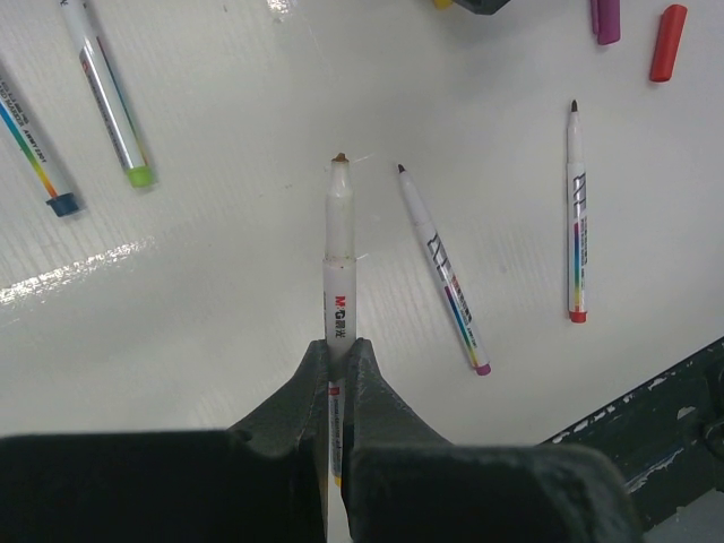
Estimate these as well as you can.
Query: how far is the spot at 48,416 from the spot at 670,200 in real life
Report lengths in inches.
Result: 15.1 in
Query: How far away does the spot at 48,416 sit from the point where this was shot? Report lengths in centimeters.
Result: 20.2 cm
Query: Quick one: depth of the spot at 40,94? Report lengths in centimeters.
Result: 18.2 cm
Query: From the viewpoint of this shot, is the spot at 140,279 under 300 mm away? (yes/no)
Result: Yes
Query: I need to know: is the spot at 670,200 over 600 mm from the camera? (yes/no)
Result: No
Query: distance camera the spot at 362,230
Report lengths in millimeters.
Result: 233 mm
